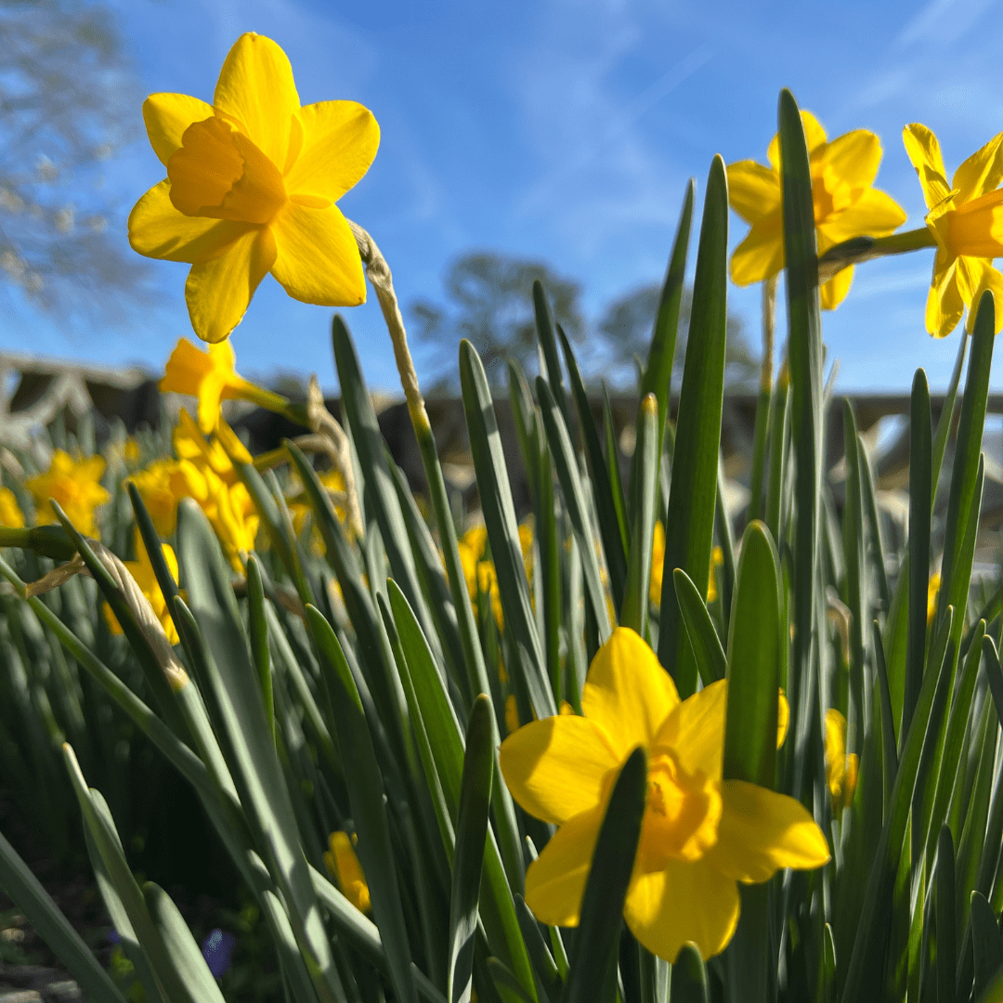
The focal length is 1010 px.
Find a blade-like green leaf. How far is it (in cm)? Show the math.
Location: (698, 429)
Endpoints: (682, 694), (722, 161)
Span in the image = sqrt((722 - 682)^2 + (694 - 161)^2) = 534 px
Real span: about 12.5 cm
Distance from the camera = focal length * real span / span in the image = 1010 * 12.5 / 534 = 23.6 cm
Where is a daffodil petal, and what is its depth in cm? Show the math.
Location: (260, 93)
Endpoints: (243, 34), (280, 170)
Span in the image = sqrt((280 - 243)^2 + (170 - 34)^2) = 141 px
Real span: about 3.1 cm
Distance from the camera = focal length * real span / span in the image = 1010 * 3.1 / 141 = 22.2 cm
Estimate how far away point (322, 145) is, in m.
0.22
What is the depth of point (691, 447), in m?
0.23
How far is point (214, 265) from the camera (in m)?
0.23
